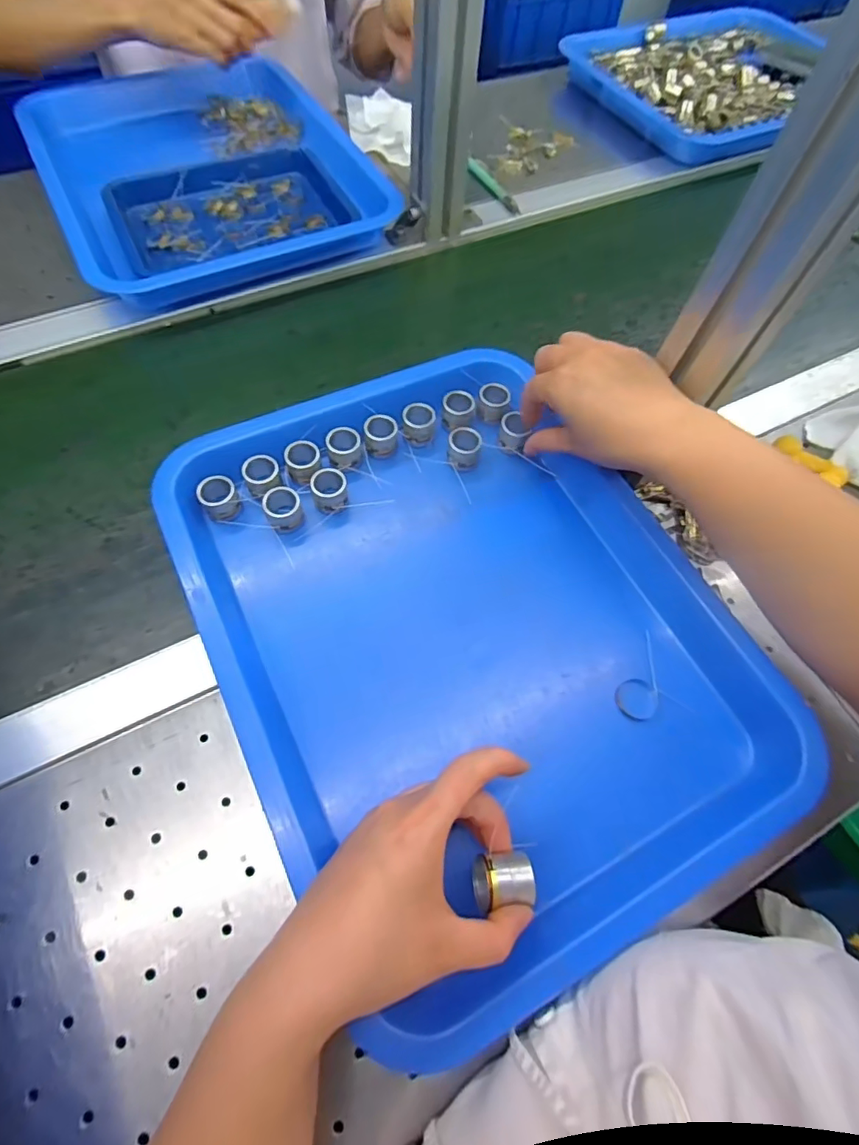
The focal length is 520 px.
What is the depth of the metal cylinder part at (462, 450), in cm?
39.9
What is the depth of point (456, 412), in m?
0.406
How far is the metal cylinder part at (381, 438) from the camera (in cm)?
39.9
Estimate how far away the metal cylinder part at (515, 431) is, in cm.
40.6
